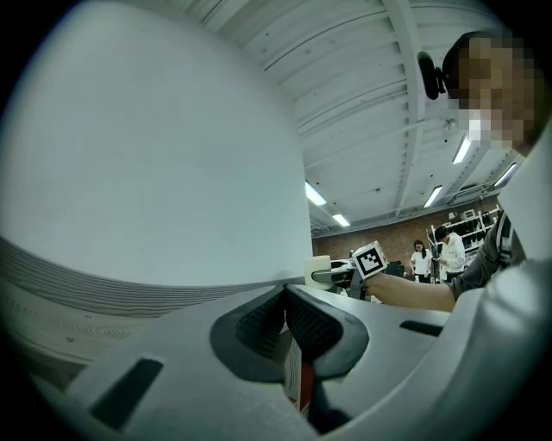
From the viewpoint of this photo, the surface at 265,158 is 49.0 centimetres away.
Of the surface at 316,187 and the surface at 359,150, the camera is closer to the surface at 359,150.
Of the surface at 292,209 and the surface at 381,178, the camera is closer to the surface at 292,209.
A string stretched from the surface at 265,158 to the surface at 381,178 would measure 280.3 centimetres.
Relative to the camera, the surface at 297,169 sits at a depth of 68.2 centimetres.
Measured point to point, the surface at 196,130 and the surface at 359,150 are 212.1 centimetres apart.
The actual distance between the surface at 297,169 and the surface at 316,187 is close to 207.9 centimetres.
